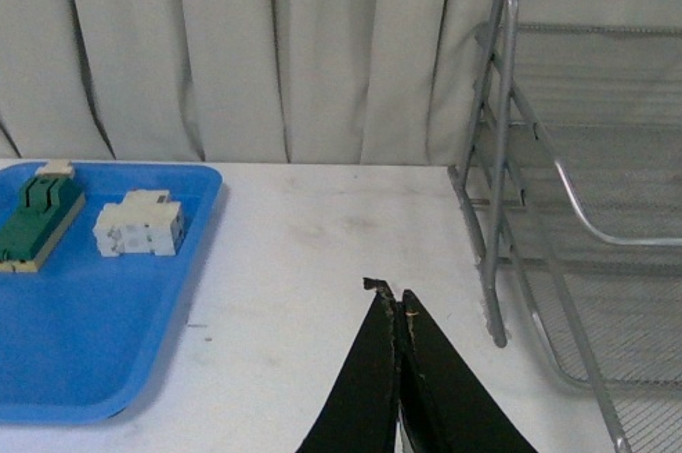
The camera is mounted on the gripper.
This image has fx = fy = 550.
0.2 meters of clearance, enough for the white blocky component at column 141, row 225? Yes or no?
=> yes
